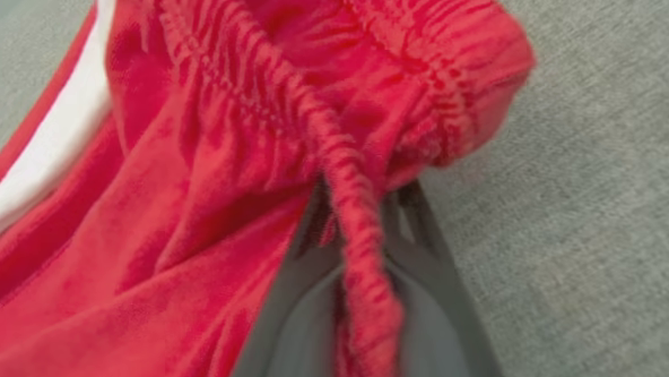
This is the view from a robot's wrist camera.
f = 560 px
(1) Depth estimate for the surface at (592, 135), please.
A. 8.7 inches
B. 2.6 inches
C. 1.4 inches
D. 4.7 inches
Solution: D
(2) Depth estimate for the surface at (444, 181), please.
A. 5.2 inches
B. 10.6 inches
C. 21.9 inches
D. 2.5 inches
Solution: A
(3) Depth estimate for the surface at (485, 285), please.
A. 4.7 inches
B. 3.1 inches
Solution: A
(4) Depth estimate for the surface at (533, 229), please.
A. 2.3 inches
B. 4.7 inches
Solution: B
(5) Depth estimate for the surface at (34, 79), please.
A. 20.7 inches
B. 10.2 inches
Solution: B
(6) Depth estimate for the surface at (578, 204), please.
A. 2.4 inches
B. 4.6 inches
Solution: B
